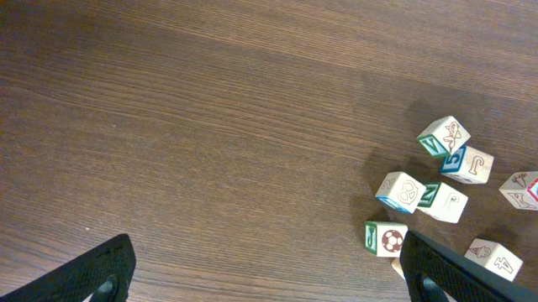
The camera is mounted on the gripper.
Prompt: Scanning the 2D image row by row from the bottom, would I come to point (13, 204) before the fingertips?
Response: No.

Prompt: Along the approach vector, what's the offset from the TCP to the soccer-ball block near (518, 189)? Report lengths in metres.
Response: About 0.166 metres.

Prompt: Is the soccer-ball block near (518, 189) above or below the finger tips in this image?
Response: Above.

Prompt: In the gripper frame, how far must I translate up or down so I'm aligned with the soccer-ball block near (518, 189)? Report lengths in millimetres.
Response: Down by 87 millimetres.

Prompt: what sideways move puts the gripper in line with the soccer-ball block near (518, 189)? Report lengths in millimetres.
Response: Right by 260 millimetres.

